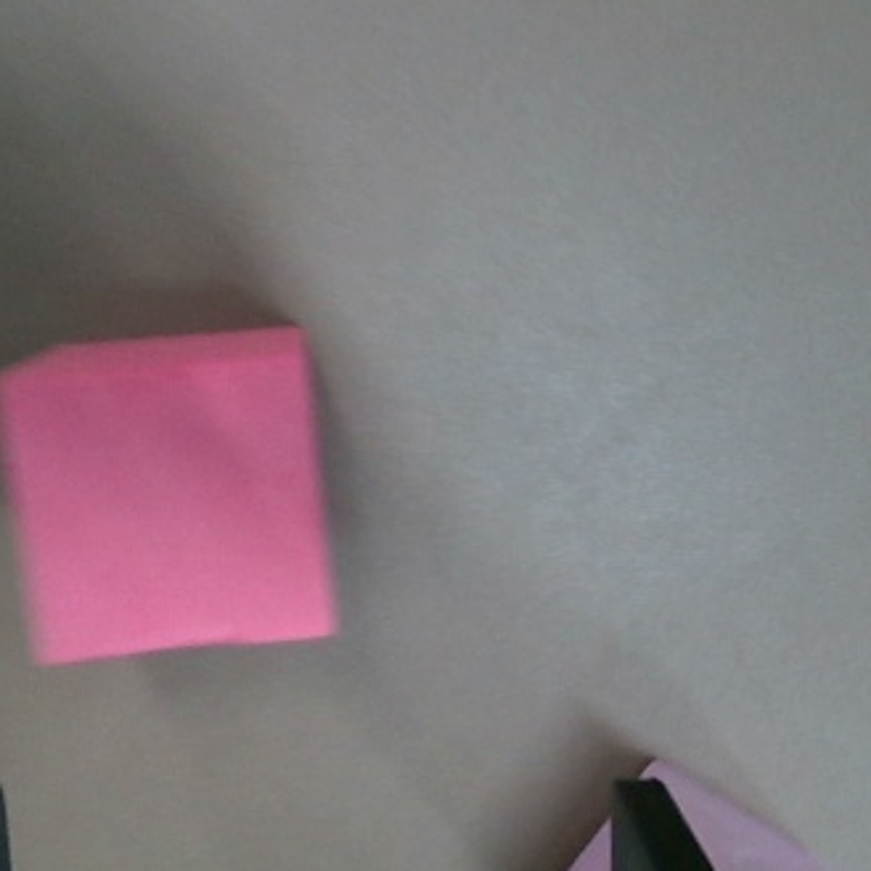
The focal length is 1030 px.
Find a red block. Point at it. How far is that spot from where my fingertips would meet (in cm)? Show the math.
Where the fingertips would meet: pixel (312, 795), depth ≈ 16.4 cm
Red block: pixel (168, 496), depth ≈ 19.6 cm
Ahead = object depth - fingertip depth = 19.6 - 16.4 = 3.2 cm
Right of the fingertips ≈ -3.0 cm
Down from the fingertips ≈ -4.6 cm
Straight-line distance = √(ahead² + right² + down²) = √(3.2² + (-3.0)² + (-4.6)²) = 6.4 cm
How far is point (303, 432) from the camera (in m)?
0.196
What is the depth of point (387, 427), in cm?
26.0
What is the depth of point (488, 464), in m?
0.264
